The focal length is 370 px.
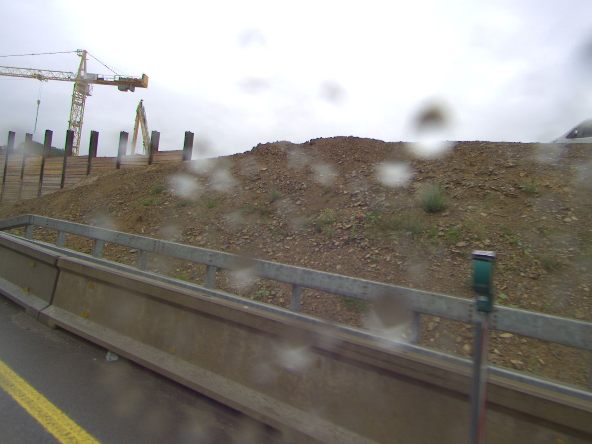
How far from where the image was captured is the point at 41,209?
15.5 metres

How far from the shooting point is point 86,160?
26.7m

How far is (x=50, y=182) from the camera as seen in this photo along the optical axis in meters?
28.9

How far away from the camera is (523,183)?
8.88 meters

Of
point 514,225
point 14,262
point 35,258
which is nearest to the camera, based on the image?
point 35,258

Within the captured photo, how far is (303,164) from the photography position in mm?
13365

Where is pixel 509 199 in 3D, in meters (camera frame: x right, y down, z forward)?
(5.14, -0.53, 8.52)

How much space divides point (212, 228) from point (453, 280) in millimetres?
6607

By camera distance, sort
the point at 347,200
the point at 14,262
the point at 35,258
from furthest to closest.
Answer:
the point at 347,200, the point at 14,262, the point at 35,258

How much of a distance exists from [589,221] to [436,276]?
3.75m

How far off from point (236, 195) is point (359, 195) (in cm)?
423

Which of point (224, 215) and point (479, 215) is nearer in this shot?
point (479, 215)

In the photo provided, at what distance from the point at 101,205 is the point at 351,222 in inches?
419

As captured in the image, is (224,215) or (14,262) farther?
(224,215)

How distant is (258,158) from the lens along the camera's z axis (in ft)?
48.6

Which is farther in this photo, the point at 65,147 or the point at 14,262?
the point at 65,147

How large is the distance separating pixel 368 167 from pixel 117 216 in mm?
8821

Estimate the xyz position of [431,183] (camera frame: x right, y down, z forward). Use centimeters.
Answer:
(332, -91, 879)

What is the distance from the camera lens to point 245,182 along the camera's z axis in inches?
516

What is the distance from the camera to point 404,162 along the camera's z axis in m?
11.5

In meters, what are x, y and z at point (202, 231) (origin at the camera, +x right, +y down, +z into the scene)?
(-2.60, 0.26, 10.42)

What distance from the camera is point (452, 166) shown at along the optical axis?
10.5 metres

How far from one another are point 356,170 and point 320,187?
1378 millimetres
